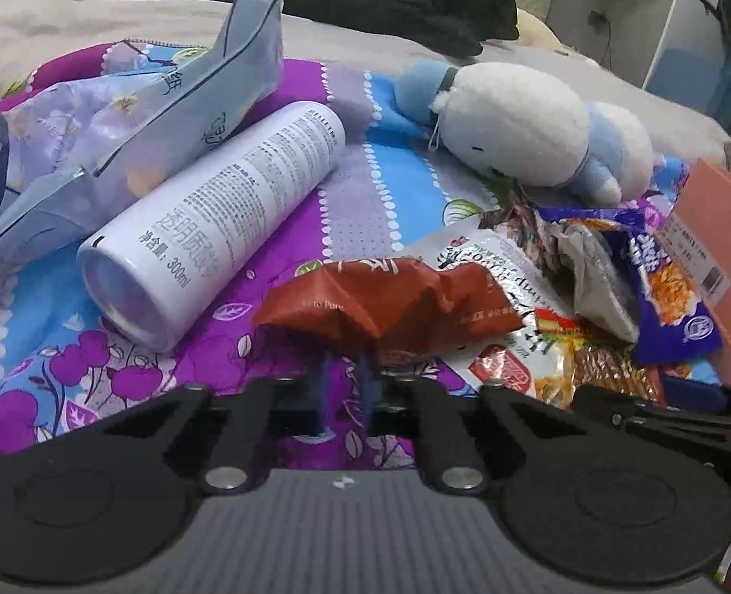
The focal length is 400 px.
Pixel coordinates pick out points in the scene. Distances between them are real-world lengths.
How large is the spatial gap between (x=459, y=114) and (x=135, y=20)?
0.405m

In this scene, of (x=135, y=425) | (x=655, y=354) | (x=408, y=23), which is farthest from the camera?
(x=408, y=23)

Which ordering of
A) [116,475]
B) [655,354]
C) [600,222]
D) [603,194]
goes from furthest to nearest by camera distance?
[603,194], [600,222], [655,354], [116,475]

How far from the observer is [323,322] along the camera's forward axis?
0.500ft

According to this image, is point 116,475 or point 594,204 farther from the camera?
point 594,204

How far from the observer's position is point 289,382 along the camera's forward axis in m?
0.103

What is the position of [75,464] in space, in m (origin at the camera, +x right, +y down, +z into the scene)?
(-0.051, 0.032, 0.053)

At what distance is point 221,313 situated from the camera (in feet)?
0.595

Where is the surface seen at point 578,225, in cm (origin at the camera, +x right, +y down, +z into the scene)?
(13.9, -4.4, 23.2)

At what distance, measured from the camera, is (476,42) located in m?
0.525

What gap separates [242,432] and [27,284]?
0.151 m

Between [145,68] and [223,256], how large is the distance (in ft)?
0.815

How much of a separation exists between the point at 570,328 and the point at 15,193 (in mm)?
304

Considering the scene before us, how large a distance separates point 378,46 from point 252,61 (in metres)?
0.342

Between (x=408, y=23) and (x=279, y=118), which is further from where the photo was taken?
(x=408, y=23)

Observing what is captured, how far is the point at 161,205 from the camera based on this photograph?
0.148 m

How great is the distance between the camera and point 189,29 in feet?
1.115

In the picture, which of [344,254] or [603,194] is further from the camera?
[603,194]

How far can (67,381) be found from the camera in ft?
0.419

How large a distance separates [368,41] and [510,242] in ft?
1.188

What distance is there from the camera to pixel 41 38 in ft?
0.939

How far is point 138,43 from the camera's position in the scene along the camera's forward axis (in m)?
0.281

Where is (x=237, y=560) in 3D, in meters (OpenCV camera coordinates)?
(-0.016, 0.036, 0.043)
